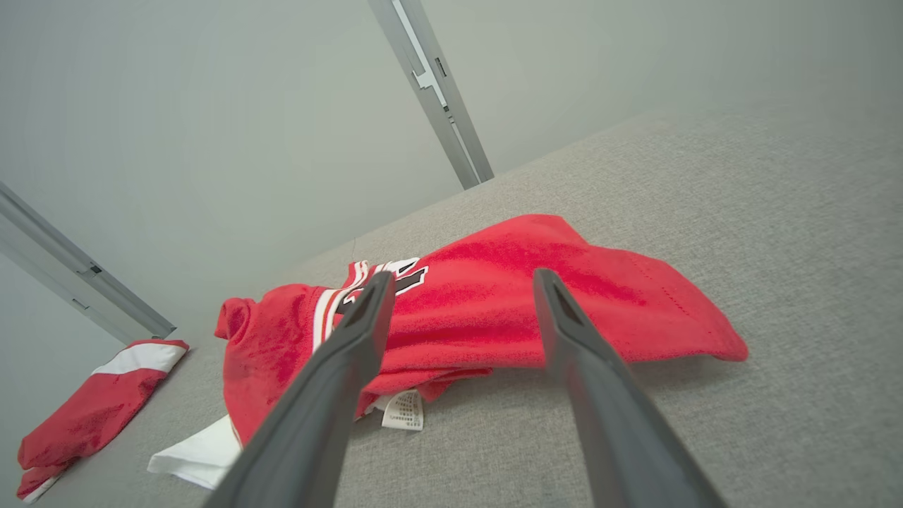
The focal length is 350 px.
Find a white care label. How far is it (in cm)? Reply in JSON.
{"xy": [403, 417], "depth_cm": 21.0}
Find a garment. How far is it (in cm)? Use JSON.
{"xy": [111, 396], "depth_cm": 39.8}
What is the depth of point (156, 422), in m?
0.35
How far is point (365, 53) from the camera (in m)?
0.64
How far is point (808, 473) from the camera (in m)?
0.13
